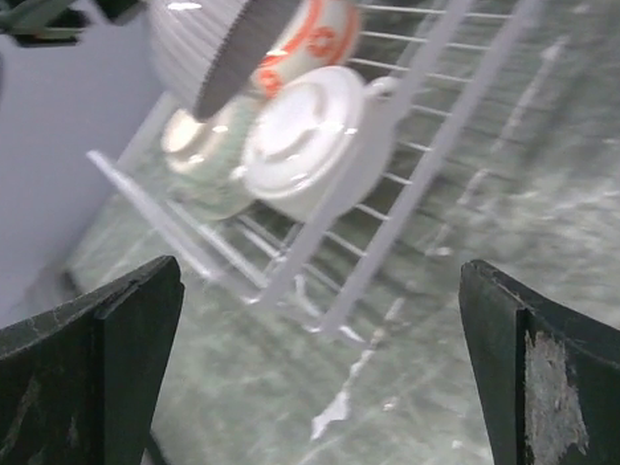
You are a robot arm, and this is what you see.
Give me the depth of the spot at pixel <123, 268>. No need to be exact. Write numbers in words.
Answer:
sixty-one centimetres
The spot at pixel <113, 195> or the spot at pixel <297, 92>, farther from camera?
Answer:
the spot at pixel <113, 195>
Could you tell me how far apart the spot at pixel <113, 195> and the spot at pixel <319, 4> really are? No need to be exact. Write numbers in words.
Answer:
forty-four centimetres
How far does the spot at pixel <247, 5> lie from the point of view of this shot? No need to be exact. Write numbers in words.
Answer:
nineteen centimetres
